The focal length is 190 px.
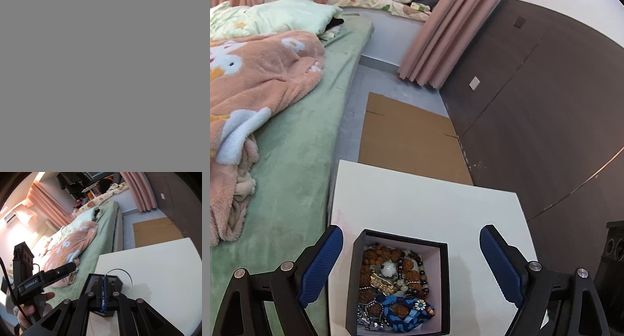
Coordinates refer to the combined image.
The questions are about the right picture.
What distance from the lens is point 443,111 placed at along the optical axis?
1.53m

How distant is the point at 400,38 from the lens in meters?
1.30

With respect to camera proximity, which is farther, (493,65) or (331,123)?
(493,65)

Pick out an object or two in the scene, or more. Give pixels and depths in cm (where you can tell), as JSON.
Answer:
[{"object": "green sheet", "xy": [291, 151], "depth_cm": 25.0}, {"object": "pink duck-print blanket", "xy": [224, 107]}, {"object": "white table", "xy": [439, 200], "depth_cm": 32.8}, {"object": "black open box", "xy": [350, 283]}, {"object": "flower charm", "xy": [419, 305], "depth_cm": 17.0}]

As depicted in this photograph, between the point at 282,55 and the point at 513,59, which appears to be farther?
the point at 513,59

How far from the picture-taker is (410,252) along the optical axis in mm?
223

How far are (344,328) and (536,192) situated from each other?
0.84 meters

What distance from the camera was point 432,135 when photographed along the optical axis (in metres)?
1.23

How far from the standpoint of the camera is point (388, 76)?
1.49 m

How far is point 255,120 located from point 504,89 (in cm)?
117.2

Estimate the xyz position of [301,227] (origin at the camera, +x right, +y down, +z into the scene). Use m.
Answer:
(-0.146, 0.074, 0.199)

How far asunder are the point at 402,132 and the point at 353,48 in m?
0.60

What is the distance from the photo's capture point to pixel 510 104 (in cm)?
93.5

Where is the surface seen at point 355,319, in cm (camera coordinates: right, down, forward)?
(-5.4, 13.5, 12.3)

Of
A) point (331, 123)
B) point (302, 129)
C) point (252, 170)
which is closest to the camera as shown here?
point (252, 170)

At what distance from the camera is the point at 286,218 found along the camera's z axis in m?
0.19

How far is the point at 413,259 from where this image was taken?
22.6 cm

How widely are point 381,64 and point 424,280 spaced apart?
1.67 m
